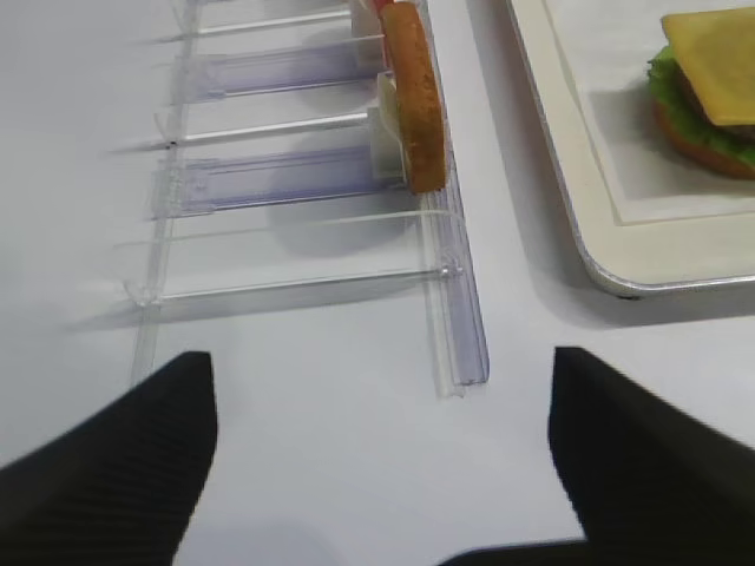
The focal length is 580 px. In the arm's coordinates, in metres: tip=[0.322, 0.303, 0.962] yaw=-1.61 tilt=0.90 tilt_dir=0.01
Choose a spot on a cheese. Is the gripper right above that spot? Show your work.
Cheese: at (711, 41)
Spot straight below the gripper: (401, 497)
Gap right in the image ≈ 0.176 m
Gap up in the image ≈ 0.222 m
Image right, in the arm's axes = (cos(yaw), sin(yaw)) = (cos(-1.61), sin(-1.61)) = (-0.039, -0.999)
Image up, in the arm's axes = (-sin(yaw), cos(yaw)) = (0.999, -0.039)
Move = gap right · image right + gap up · image up = 0.176 · (-0.039, -0.999) + 0.222 · (0.999, -0.039) = (0.215, -0.184) m
New position = tip + move = (0.322, 0.303) + (0.215, -0.184) = (0.537, 0.119) m
Length of the move = √(0.215² + (-0.184)²) = 0.283 m
Lined up (within 0.02 m)? 0.283 ≥ 0.02, so no
